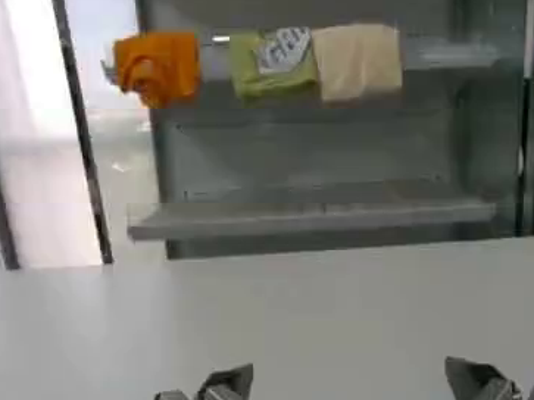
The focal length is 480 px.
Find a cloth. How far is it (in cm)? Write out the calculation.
Location: (356, 47)
Endpoints: (318, 67), (399, 55)
Size in pixels = √((399 − 318)² + (67 − 55)²) = 82 px
True size ≈ 18.6 cm
Distance from the camera = focal length × true size / size in pixels = 480 × 18.6 / 82 = 108.9 cm
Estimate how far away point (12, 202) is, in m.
1.725
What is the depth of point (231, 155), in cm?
147.4
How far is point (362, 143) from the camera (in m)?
1.490
